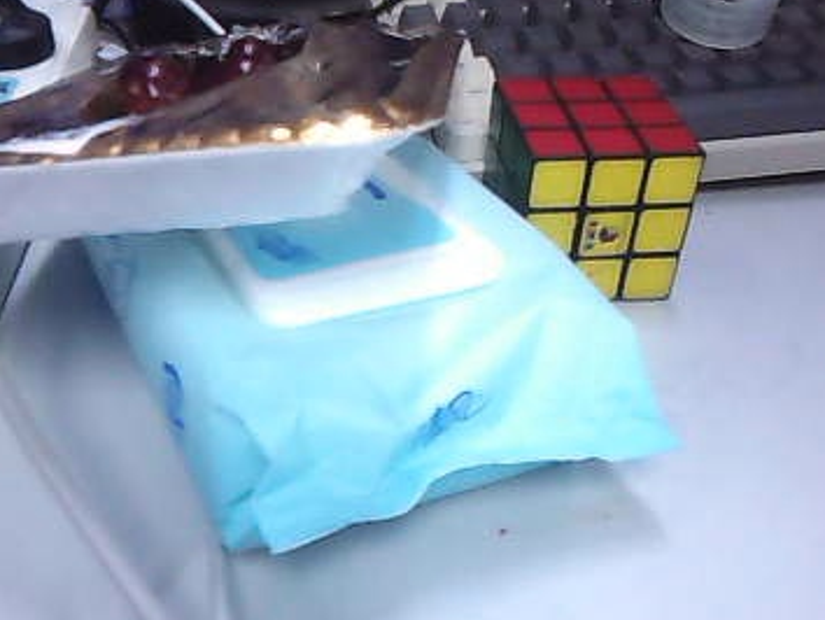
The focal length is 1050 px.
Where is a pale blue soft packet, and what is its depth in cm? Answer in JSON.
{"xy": [320, 427], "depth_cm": 23.7}
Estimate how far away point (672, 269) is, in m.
0.347
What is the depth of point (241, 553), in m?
0.263
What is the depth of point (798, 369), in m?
0.327
